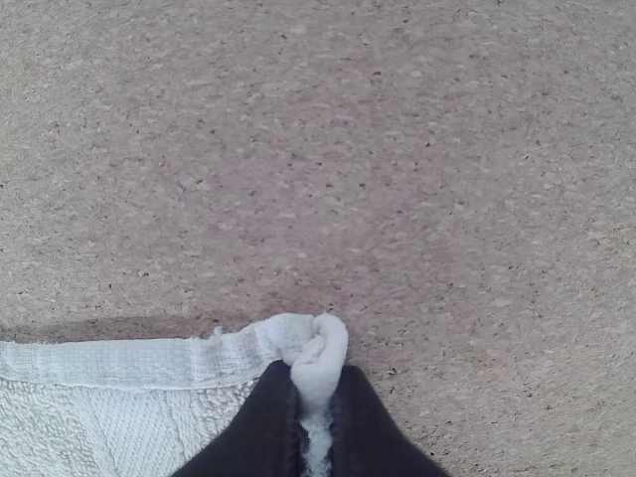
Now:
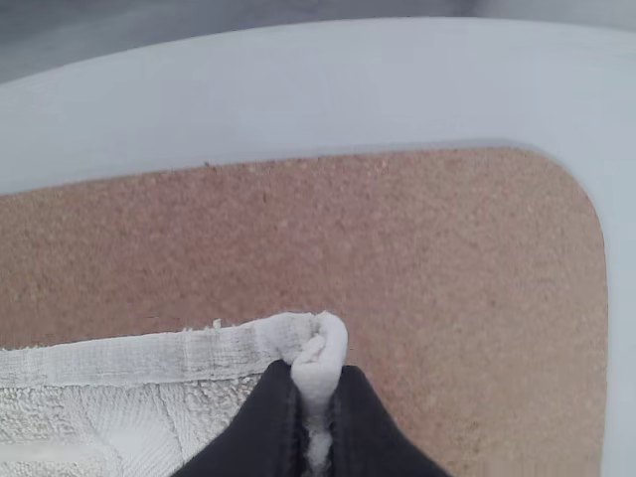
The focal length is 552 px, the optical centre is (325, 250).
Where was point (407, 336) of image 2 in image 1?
[515, 244]
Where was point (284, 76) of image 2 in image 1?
out of view
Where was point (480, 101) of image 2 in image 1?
out of view
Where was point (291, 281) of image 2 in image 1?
[308, 133]
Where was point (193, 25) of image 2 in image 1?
out of view
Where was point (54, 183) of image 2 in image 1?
out of view
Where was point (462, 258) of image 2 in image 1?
[601, 118]
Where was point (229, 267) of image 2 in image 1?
[194, 109]
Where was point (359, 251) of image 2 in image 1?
[434, 85]
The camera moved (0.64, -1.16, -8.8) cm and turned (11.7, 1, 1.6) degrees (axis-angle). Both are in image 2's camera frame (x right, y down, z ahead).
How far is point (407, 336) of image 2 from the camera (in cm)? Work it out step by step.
Same point in image 1: (515, 244)
Lens distortion: too large to triangulate
Depth ≈ 18.7 cm
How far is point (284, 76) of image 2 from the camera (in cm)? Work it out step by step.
Same point in image 1: out of view, so can't triangulate
Depth ≈ 19.7 cm
